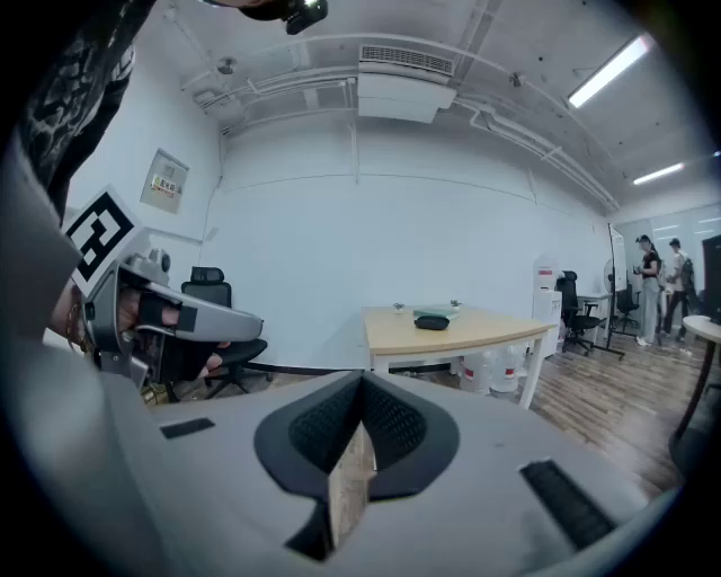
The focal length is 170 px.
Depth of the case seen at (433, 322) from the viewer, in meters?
0.76 metres.
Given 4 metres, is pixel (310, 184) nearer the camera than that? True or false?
true
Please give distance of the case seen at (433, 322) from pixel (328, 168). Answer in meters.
Just about 1.89 metres.
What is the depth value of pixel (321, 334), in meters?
1.69 metres.
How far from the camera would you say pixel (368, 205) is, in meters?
It's about 1.68 metres away.
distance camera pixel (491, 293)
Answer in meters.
I'd estimate 1.70 metres.
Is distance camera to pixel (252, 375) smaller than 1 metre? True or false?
false
